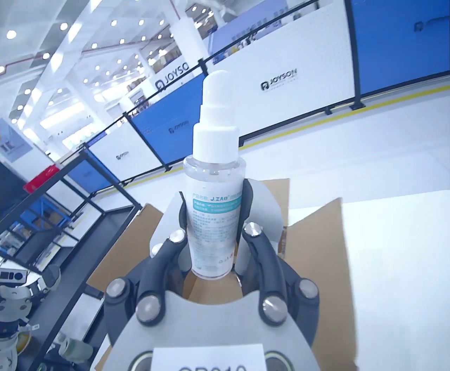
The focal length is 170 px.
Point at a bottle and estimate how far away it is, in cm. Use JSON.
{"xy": [214, 170], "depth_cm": 9.1}
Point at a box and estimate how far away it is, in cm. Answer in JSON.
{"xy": [311, 245], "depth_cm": 22.7}
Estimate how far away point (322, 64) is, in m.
1.750
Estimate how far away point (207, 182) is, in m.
0.092
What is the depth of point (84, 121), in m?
4.356
